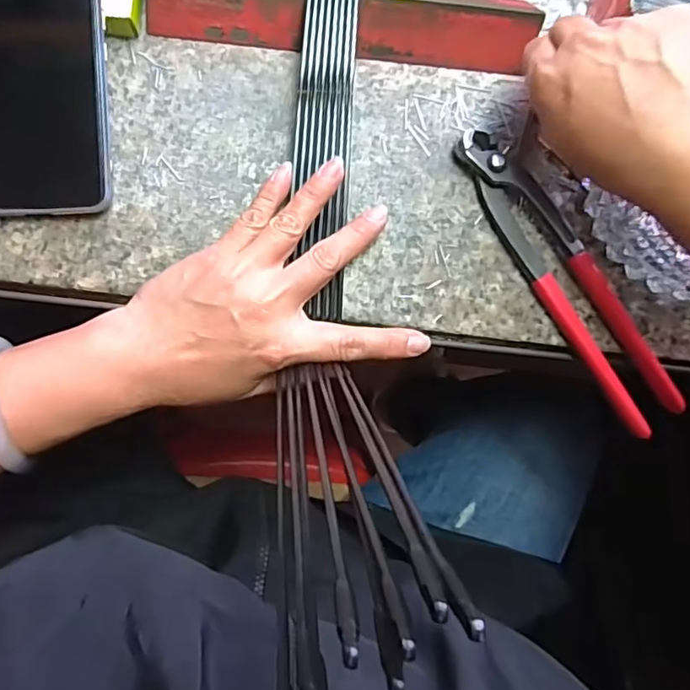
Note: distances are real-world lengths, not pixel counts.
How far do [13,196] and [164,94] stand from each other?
0.103 m

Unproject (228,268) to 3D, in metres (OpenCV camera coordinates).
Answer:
(-0.060, -0.040, 0.275)

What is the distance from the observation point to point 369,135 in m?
0.325

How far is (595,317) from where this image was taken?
351mm

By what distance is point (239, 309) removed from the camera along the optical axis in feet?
0.897

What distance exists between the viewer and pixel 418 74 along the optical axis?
0.333m

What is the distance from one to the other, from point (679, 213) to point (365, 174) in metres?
0.155

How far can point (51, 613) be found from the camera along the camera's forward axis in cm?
23.6

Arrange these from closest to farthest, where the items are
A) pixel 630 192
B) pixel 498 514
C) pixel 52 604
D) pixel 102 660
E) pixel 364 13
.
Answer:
pixel 102 660 → pixel 52 604 → pixel 630 192 → pixel 364 13 → pixel 498 514

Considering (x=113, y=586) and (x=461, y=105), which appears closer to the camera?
(x=113, y=586)

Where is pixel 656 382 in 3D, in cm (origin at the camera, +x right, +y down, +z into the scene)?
(17.6, 1.8, 34.8)

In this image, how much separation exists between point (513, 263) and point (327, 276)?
12.1 cm

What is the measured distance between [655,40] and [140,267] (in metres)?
0.275

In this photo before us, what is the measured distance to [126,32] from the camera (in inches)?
11.62

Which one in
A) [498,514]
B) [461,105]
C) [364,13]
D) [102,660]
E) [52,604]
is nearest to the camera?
[102,660]

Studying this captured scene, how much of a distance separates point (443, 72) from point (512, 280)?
134mm

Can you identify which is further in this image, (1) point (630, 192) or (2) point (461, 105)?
(2) point (461, 105)

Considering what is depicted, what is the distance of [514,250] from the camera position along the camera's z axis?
0.336 metres

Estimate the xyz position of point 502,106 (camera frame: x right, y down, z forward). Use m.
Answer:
(0.096, -0.148, 0.342)

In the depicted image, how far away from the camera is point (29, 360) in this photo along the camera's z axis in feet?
0.838

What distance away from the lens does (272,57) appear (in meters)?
0.315

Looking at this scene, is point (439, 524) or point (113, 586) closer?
point (113, 586)

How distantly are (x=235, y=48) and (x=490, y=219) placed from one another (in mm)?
184
